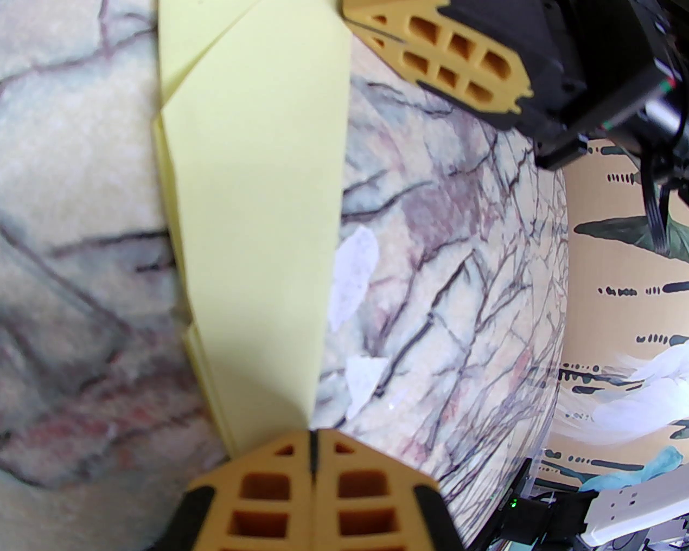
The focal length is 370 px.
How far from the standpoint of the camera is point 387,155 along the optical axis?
116 millimetres

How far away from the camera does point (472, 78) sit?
9.6cm

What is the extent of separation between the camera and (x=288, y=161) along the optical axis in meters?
0.09

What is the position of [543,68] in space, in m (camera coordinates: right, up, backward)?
(0.056, 0.055, -0.073)

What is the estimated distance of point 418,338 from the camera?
0.14m

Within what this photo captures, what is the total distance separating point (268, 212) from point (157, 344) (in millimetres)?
38

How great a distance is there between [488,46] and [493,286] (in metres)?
0.15

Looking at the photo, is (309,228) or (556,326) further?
(556,326)

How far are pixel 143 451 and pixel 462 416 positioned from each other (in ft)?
0.55

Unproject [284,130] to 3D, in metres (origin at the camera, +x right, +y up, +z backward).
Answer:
(-0.014, 0.035, -0.083)

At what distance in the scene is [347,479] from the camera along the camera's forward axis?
70mm

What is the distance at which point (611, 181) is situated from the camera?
45.5 cm

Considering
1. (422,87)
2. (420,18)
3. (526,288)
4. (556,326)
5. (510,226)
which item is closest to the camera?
(420,18)

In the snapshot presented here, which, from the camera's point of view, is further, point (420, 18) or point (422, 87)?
point (422, 87)

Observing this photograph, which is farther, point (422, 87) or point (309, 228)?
point (422, 87)

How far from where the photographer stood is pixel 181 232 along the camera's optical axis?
6.6 cm

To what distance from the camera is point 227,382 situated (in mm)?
75

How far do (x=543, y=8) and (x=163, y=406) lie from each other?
0.14 metres

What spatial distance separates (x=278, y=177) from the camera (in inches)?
3.25

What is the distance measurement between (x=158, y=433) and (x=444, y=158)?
0.14 meters

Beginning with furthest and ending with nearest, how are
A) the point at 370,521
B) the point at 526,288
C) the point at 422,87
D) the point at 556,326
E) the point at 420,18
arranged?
the point at 556,326 → the point at 526,288 → the point at 422,87 → the point at 420,18 → the point at 370,521

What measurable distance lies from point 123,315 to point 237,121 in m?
0.05

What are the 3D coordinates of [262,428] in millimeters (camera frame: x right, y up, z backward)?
(-20, -38, -83)
